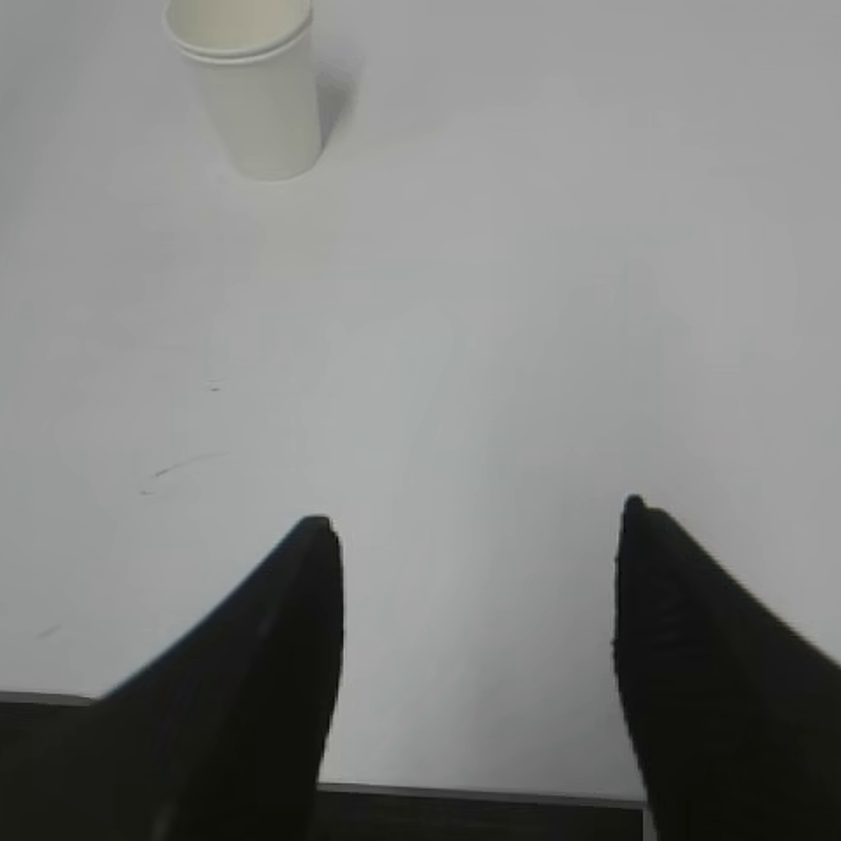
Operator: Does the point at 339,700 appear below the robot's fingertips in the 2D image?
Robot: yes
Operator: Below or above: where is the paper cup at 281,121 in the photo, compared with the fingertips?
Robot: above
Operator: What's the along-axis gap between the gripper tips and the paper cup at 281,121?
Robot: around 369 mm
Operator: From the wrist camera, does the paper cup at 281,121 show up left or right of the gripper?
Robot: left
